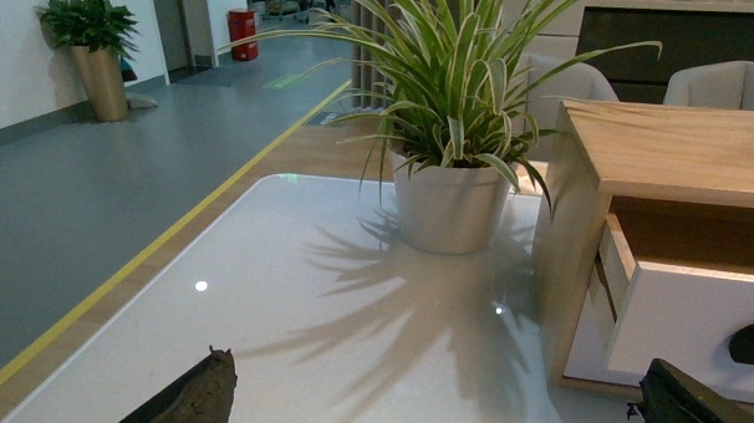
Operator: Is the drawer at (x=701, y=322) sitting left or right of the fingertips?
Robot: Right
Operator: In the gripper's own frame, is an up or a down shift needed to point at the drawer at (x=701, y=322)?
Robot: Down
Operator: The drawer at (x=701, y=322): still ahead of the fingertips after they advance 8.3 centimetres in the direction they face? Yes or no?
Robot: Yes
